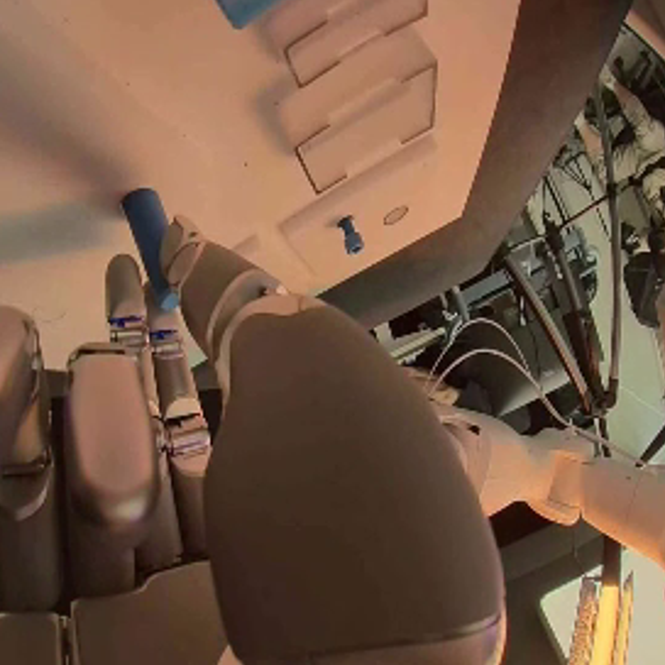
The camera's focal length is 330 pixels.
Is pixel (x=221, y=172) nearer than 10 inches to the camera or not?
=> Yes
Estimate the true distance between pixel (x=343, y=69) and pixel (x=480, y=111).
=> About 5.3 inches
Need depth of pixel (x=62, y=338) from the camera.
=> About 7.3 inches
Does pixel (x=460, y=316) or pixel (x=169, y=160) sit farther from the camera?
=> Pixel (x=460, y=316)
